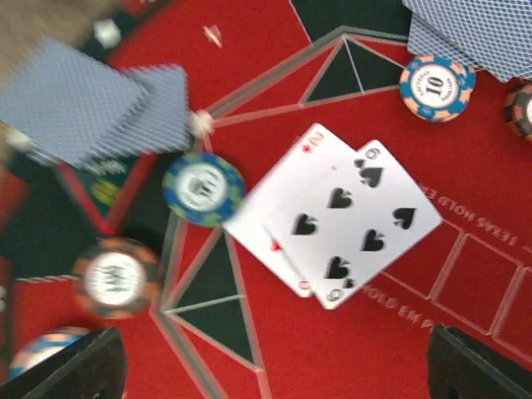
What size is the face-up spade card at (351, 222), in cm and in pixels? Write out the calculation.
Physical span ≈ 8.5 cm
Opposite edges: (294, 266), (411, 178)
Span in the image = sqrt((411 - 294)^2 + (266 - 178)^2) = 146 px
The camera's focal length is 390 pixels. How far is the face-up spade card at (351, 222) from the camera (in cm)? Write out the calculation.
Depth = focal length * physical span / span in the image = 390 * 8.5 / 146 = 22.7 cm
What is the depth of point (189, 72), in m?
0.240
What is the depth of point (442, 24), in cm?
24.3
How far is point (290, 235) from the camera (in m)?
0.215
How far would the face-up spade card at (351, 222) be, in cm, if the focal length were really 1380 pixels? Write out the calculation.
Depth = focal length * physical span / span in the image = 1380 * 8.5 / 146 = 80.3 cm
